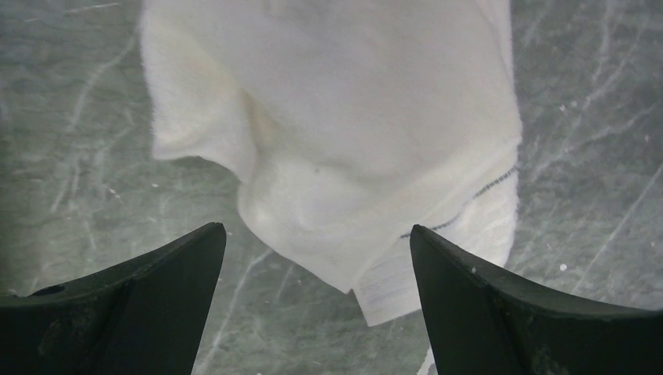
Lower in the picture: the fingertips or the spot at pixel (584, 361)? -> The spot at pixel (584, 361)
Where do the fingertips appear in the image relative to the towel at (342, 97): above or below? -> Below
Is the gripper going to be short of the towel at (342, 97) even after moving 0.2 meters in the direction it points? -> No
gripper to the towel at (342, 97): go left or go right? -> Right!
